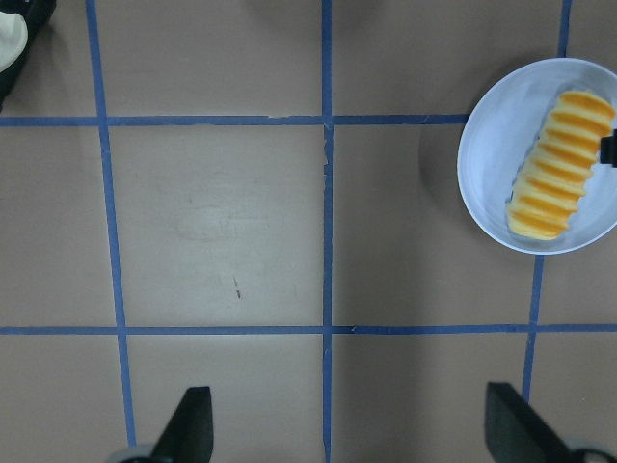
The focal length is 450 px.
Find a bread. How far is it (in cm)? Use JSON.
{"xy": [558, 165], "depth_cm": 44.2}
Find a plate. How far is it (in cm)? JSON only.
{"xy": [482, 154], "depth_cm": 47.8}
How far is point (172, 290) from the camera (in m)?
0.515
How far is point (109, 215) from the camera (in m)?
0.496
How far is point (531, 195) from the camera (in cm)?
45.4
